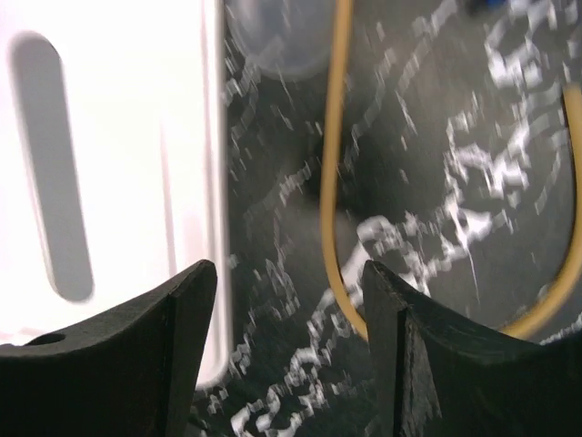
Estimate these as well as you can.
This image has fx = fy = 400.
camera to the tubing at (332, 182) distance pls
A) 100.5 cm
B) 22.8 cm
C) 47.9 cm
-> B
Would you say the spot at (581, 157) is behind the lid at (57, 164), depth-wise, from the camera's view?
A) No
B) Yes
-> A
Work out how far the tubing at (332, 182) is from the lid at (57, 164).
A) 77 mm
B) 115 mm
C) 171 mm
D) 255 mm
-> C
